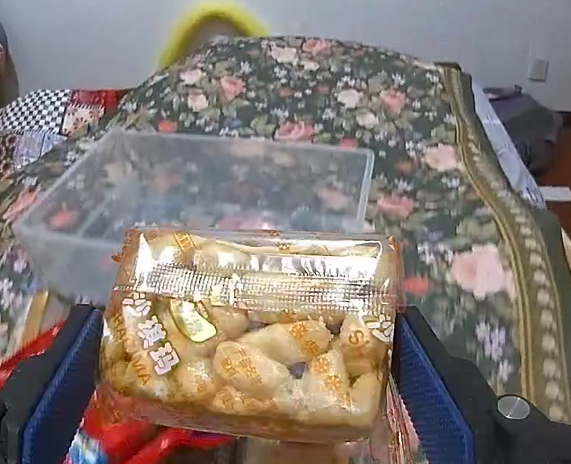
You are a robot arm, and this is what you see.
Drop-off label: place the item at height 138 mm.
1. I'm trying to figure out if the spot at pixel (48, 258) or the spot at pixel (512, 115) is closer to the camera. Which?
The spot at pixel (48, 258)
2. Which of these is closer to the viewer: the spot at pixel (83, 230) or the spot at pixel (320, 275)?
The spot at pixel (320, 275)
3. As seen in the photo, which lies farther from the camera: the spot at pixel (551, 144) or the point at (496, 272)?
The spot at pixel (551, 144)
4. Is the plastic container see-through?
Yes, the plastic container is see-through.
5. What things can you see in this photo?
I can see a wrapped snack held by a gripper, a clear plastic container, a flowery cloth, some red packaging and a pale wall.
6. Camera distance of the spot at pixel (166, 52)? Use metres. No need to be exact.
Approximately 1.59 m
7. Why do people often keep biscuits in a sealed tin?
A sealed tin keeps out moist air, so the biscuits stay crisp for longer.
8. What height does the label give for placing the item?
The label gives a height of 138 mm.
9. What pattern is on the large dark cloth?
Pink and white flowers with leaves
